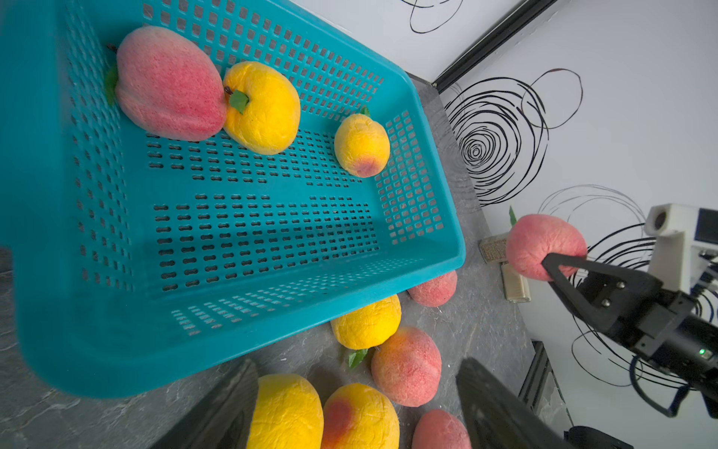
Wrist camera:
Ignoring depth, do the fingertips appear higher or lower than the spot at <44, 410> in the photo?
Higher.

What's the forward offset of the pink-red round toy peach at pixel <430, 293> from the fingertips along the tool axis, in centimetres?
About 20.8 centimetres.

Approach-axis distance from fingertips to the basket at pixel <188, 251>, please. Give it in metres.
About 0.122 metres.

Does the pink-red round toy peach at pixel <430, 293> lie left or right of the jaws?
Right.

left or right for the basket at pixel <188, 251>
Left.

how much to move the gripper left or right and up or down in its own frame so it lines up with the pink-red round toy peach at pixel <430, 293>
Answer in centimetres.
10.2 centimetres to the right, 14.6 centimetres down.

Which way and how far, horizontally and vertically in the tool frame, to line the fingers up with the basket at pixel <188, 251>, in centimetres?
14.5 centimetres to the left, 2.8 centimetres down.

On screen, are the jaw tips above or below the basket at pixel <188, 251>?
Below.

